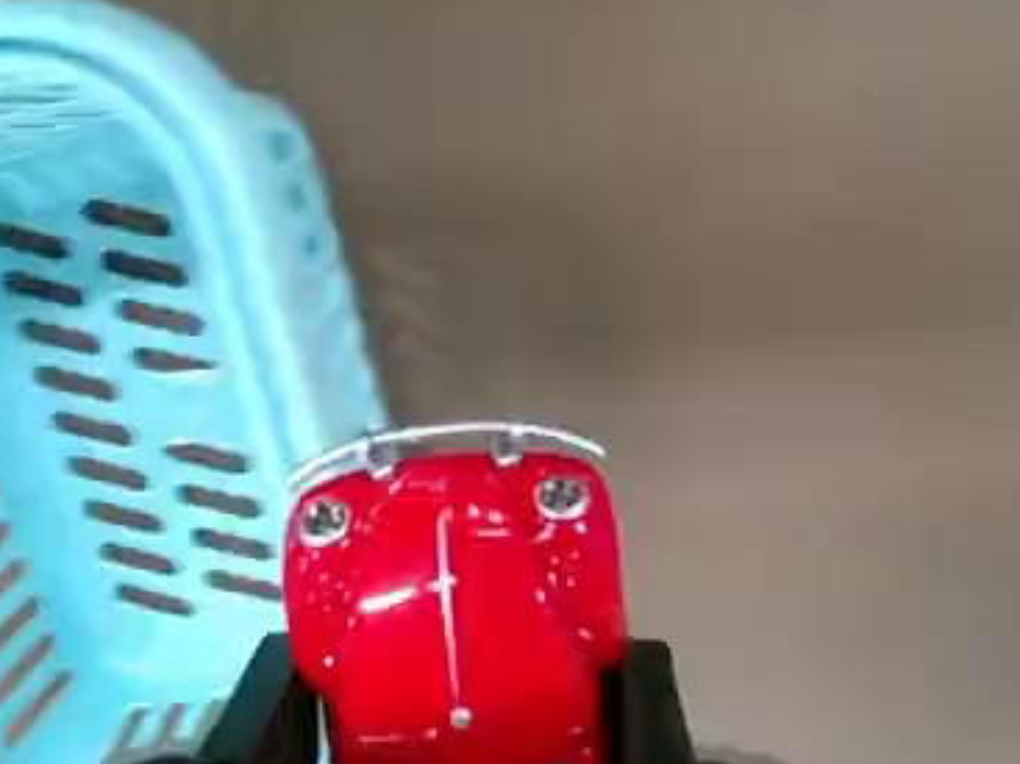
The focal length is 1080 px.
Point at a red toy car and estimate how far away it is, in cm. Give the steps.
Position in the image: (457, 629)
Endpoints: (326, 708), (601, 708)
Size in pixels = 601 − 326 = 275 px
Physical size ≈ 3.3 cm
Depth = focal length × physical size / size in pixels = 1080 × 3.3 / 275 = 13.0 cm
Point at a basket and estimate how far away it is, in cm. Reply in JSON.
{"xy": [1, 331], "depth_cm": 46.4}
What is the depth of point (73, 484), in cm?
48.5
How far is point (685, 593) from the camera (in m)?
0.485
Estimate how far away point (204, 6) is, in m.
0.421
